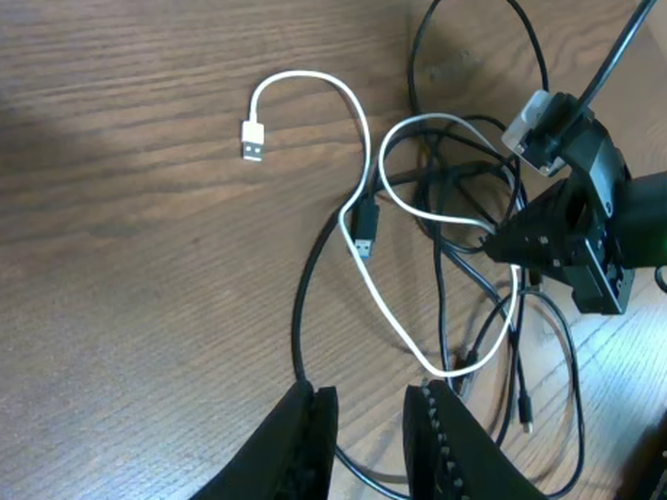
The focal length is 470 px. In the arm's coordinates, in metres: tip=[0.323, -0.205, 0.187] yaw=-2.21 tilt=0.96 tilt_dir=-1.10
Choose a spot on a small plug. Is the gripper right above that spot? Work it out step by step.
Small plug: pixel (254, 129)
Going straight down, the gripper lands at: (173, 413)
Offset right in the image ≈ 0.023 m
Offset up in the image ≈ 0.180 m
Image right, in the arm's axes = (cos(yaw), sin(yaw)) = (cos(-2.21), sin(-2.21)) = (-0.597, -0.803)
Image up, in the arm's axes = (-sin(yaw), cos(yaw)) = (0.803, -0.597)
Move = offset right * image right + offset up * image up = 0.023 * (-0.597, -0.803) + 0.180 * (0.803, -0.597) = (0.131, -0.126) m
Goal = tip + move = (0.323, -0.205) + (0.131, -0.126) = (0.454, -0.331) m
Length of the move = sqrt(0.131^2 + (-0.126)^2) = 0.182 m
Lined up (within 0.02 m)? 0.182 >= 0.02, so no
